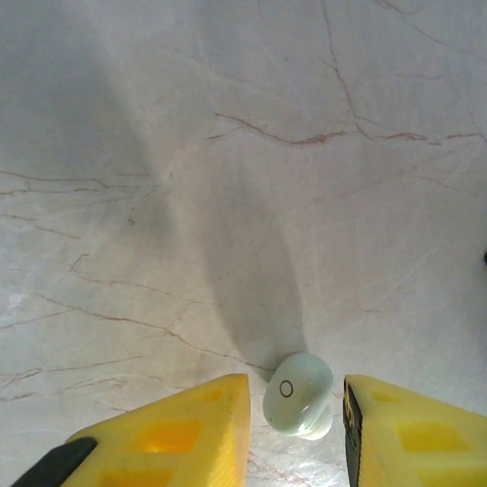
**Would the circle-marked earbud go between two walls 4.2 centimetres apart?**
Yes.

